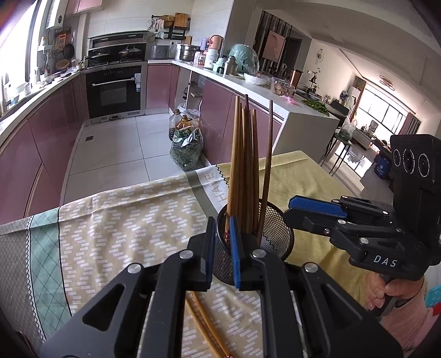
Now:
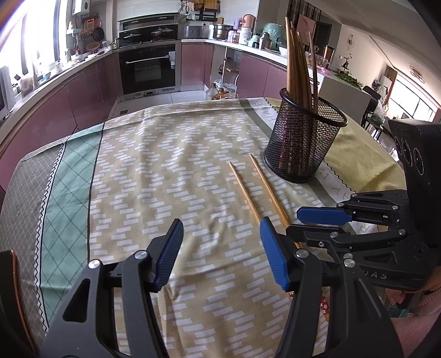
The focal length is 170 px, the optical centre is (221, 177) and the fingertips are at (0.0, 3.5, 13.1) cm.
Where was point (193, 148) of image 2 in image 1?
[140, 256]
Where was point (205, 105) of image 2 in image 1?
[150, 189]
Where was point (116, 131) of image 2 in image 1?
[70, 225]
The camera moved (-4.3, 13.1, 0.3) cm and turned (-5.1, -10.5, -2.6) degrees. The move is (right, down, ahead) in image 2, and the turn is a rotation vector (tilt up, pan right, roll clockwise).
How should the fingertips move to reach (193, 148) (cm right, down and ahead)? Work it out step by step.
Match in image 1: (140, 256)
Lens distortion: too large to triangulate
Depth ≈ 23.1 cm
Right of the camera ≈ -3.9 cm
Down from the camera ≈ -4.1 cm
From the fingertips = (right, down, depth) - fingertips = (-3.9, -4.1, 23.1) - (0.0, 3.5, 13.1) = (-3.9, -7.6, 10.0) cm
Between the fingers? no
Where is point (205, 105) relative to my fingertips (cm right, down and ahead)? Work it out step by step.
Match in image 1: (150, 189)
Lens distortion: too large to triangulate
Depth ≈ 30.7 cm
Right of the camera ≈ -3.2 cm
Down from the camera ≈ -14.1 cm
From the fingertips = (right, down, depth) - fingertips = (-3.2, -14.1, 30.7) - (0.0, 3.5, 13.1) = (-3.2, -17.6, 17.6) cm
Between the fingers? no
